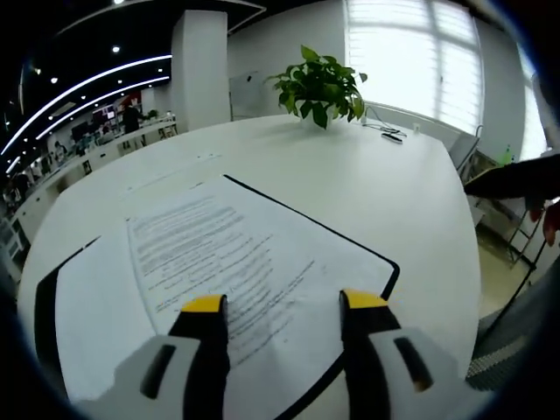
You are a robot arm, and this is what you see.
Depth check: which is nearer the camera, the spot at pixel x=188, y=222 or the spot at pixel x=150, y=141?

spot at pixel x=188, y=222

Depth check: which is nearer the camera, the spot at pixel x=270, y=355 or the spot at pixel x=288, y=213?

spot at pixel x=270, y=355

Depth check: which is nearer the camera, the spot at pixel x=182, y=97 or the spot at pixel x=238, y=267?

spot at pixel x=238, y=267

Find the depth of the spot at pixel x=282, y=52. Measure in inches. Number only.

83.3

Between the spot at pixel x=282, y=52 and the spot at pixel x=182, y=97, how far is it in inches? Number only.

65.6

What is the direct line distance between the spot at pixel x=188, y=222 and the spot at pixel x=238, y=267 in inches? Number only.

3.8

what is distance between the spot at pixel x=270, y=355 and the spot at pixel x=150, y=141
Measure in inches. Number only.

199.3

